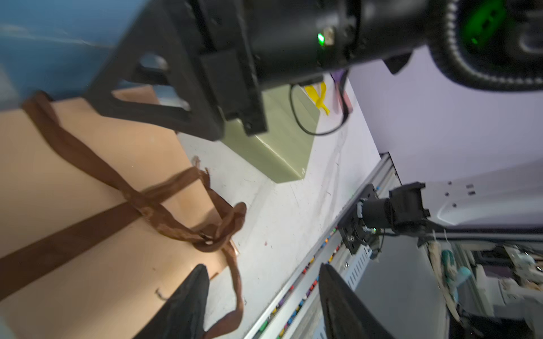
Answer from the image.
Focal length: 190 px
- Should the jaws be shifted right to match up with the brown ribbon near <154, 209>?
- no
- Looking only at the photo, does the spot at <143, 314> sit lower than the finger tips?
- yes
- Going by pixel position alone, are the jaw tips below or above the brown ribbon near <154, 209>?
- below
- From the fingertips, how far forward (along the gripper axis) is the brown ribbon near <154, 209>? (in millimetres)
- approximately 51 millimetres
